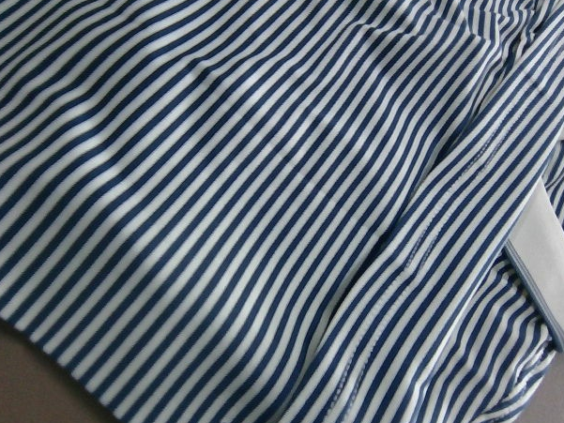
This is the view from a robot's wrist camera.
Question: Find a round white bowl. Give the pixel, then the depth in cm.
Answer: I don't see any round white bowl in this image.

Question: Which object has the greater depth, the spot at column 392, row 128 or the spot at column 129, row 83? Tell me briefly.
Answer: The spot at column 392, row 128, by depth.

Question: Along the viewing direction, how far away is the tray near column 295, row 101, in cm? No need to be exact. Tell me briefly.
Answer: I can't tell, because I don't see any tray.

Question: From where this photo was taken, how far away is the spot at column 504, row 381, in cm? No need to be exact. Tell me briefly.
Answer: Approximately 20 centimetres.

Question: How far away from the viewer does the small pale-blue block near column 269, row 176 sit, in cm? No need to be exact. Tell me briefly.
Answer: This photo doesn't show any small pale-blue block.

